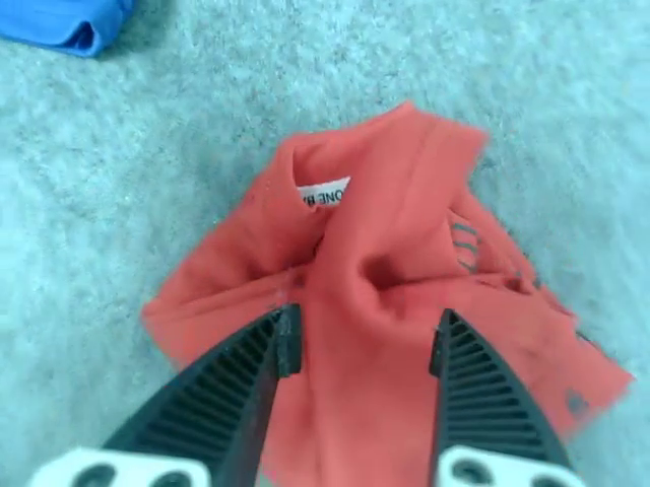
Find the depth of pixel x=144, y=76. 17.2 cm.
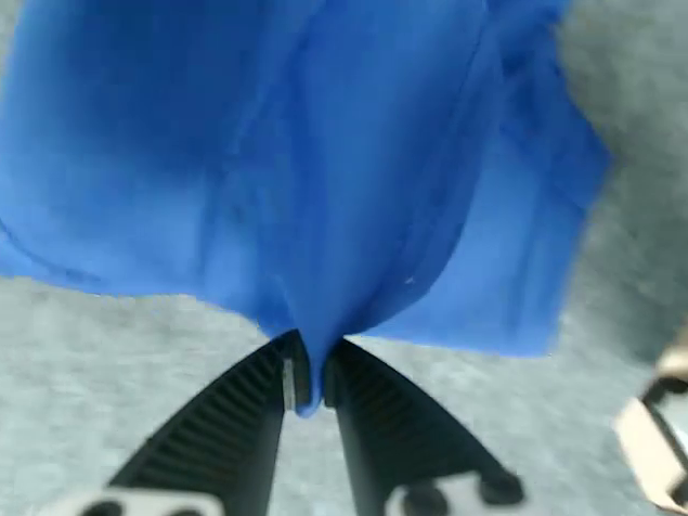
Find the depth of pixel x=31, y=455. 24.7 cm.
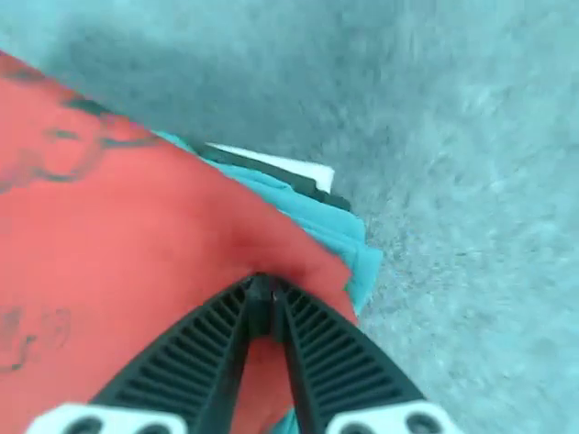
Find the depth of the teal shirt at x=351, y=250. 15.1 cm.
